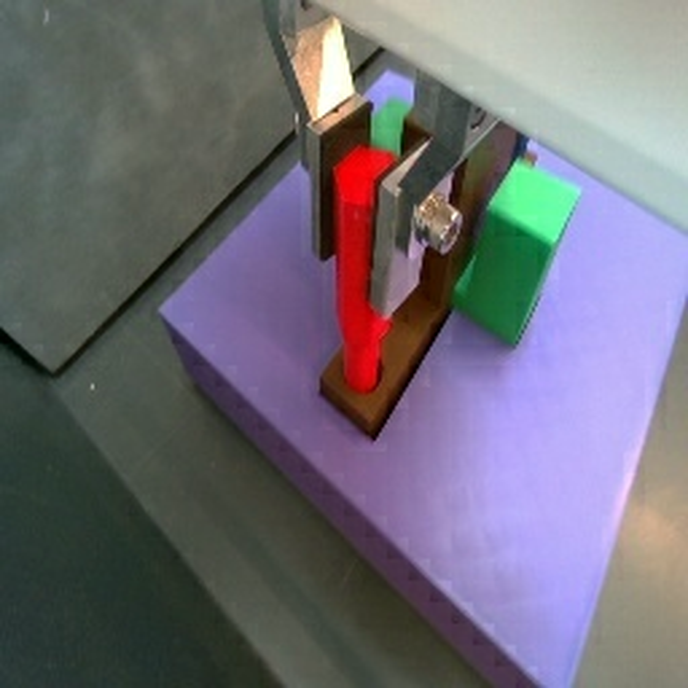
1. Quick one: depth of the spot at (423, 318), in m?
~0.212 m
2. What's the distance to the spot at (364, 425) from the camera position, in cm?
~19.2 cm
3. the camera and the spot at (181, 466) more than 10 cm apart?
yes
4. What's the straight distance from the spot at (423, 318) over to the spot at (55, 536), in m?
~0.172 m
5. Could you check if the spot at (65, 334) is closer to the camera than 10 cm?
no
